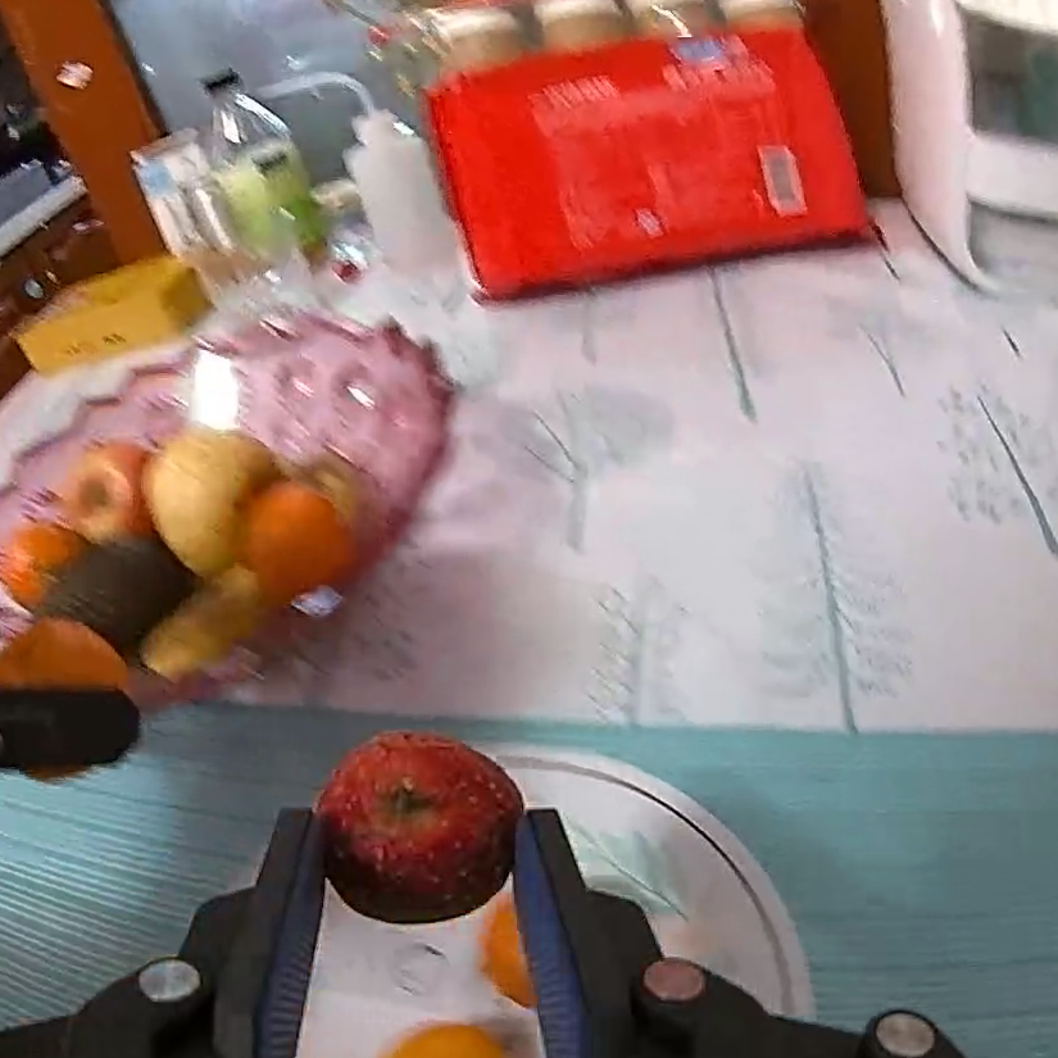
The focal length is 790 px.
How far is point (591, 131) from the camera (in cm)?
41.3
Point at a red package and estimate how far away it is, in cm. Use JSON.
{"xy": [623, 157], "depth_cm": 42.0}
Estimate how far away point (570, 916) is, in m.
0.09
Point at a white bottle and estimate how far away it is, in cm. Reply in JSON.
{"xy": [389, 163], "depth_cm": 52.0}
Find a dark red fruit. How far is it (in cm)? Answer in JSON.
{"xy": [417, 811], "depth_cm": 12.2}
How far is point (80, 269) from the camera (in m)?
1.60
